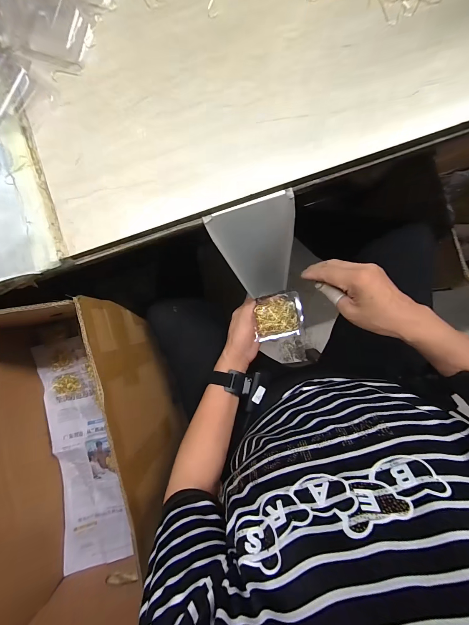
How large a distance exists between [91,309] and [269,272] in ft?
0.913

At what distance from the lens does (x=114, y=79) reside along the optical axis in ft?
1.132

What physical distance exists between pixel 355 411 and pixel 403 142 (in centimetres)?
32.1

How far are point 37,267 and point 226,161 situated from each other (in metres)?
0.284

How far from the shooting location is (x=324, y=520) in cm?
21.5

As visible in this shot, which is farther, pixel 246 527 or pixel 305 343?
pixel 305 343

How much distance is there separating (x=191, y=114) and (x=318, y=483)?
1.411 ft

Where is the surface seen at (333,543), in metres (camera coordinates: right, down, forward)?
(0.073, 0.171, 0.202)

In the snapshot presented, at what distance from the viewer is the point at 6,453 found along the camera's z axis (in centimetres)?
55.8

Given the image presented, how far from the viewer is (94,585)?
630 millimetres

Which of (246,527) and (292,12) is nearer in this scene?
(246,527)

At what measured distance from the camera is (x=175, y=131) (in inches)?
13.50

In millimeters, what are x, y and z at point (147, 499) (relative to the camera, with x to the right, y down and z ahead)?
(-135, 290, 424)

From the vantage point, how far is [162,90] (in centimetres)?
34.1

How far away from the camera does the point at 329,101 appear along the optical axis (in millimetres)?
325

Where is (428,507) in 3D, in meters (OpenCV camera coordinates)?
(0.144, 0.145, 0.203)

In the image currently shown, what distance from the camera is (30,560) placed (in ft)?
1.827

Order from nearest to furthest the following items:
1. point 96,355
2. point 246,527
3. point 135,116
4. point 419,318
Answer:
1. point 246,527
2. point 419,318
3. point 135,116
4. point 96,355

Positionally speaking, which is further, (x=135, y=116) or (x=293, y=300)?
(x=293, y=300)

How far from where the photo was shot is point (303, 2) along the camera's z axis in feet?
1.058

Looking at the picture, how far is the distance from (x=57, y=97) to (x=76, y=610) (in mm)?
969

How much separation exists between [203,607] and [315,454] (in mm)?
150

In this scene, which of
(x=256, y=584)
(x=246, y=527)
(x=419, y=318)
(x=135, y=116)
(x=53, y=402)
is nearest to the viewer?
(x=256, y=584)
